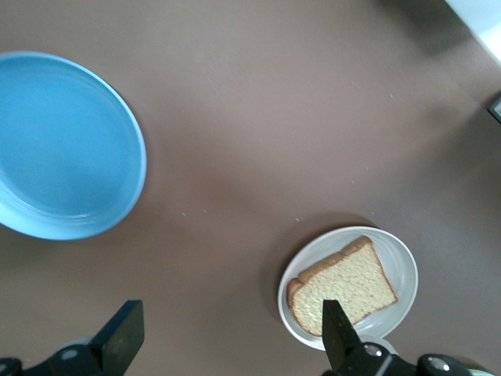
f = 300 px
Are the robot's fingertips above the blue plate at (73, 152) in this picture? No.
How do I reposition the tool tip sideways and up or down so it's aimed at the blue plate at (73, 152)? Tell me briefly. Just 19 centimeters left and 9 centimeters up.
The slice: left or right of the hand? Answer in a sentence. That's right.
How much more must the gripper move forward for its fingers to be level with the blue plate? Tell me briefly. Something like 18 centimeters.
